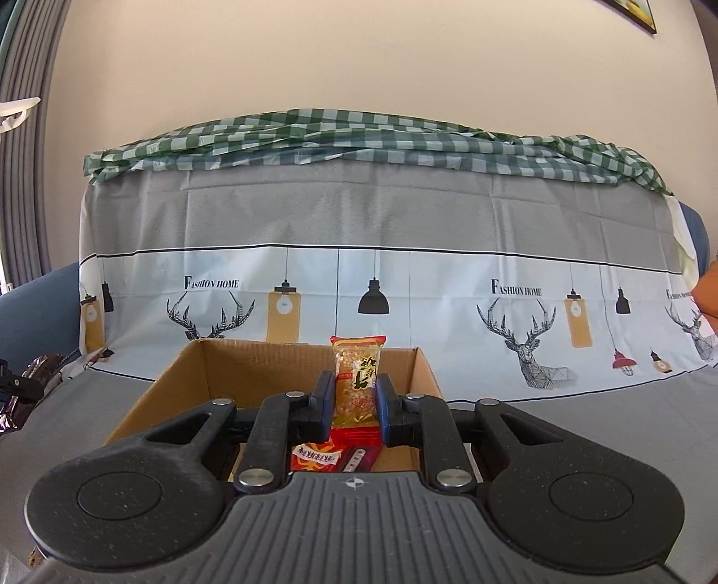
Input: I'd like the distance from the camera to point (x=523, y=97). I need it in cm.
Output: 71.9cm
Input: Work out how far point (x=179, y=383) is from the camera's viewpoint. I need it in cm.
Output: 33.5cm
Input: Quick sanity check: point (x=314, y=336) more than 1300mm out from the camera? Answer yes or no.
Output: no
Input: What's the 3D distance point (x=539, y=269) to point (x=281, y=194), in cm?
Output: 55.3cm
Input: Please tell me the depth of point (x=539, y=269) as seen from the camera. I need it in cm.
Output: 63.7cm
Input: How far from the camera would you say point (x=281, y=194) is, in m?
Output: 0.617m
